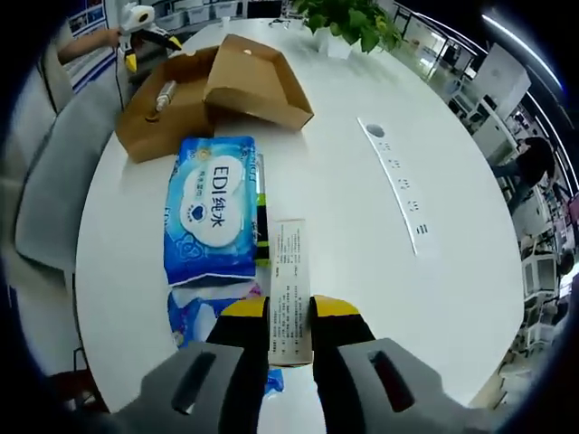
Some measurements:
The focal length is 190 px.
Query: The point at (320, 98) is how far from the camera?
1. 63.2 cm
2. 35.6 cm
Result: 2.
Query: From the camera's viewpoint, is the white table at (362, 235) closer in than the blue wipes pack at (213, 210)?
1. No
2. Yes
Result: 1.
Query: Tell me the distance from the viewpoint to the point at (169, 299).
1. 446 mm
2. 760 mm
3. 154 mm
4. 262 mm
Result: 3.
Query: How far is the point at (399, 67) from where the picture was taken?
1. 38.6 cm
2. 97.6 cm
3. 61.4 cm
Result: 3.
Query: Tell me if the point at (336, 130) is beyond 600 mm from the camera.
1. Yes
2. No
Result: 2.
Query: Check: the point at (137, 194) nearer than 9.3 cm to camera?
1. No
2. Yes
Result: 1.
